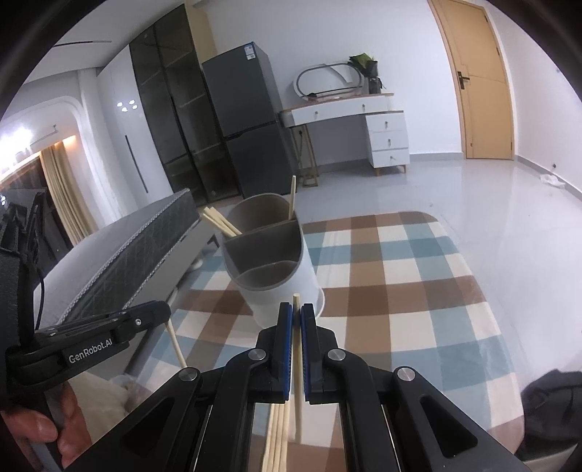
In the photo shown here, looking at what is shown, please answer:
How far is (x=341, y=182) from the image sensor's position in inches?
73.31

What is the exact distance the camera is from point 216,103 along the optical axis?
1458 millimetres

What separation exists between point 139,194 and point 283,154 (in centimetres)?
183.0

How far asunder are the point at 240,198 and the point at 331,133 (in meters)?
1.12

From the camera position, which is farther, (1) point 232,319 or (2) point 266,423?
(1) point 232,319

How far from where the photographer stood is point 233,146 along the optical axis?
1.68 m

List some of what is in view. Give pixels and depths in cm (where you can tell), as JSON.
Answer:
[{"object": "door", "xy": [479, 80]}, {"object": "fridge", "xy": [247, 123], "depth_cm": 155.5}, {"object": "white dresser", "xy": [388, 141], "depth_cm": 157.8}]

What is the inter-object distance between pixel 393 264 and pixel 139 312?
38.6 cm

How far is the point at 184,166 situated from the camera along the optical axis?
1.93 metres

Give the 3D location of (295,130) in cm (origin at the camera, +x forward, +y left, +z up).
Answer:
(196.6, 1.7, 119.5)

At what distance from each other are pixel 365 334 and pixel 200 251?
1.06 meters

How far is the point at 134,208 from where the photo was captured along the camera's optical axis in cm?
222.0

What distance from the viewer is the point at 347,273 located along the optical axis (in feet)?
1.30

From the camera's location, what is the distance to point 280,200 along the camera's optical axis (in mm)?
298

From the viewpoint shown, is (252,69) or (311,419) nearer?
(311,419)

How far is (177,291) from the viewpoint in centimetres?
109.2

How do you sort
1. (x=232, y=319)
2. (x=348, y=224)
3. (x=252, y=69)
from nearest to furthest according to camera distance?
(x=232, y=319), (x=348, y=224), (x=252, y=69)

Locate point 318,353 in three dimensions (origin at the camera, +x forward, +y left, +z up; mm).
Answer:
(75, -8, -37)
